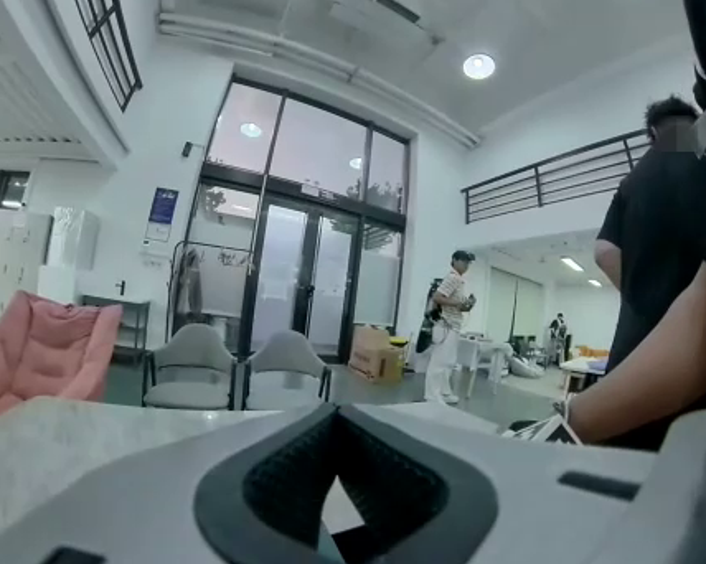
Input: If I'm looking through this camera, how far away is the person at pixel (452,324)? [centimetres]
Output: about 272.4 cm
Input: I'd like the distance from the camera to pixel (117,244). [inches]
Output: about 88.4 in
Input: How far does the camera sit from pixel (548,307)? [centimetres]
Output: about 583.6 cm
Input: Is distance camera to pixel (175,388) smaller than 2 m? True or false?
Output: true
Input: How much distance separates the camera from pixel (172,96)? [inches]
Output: about 95.9 in
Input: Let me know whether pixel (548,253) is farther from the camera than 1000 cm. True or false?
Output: false
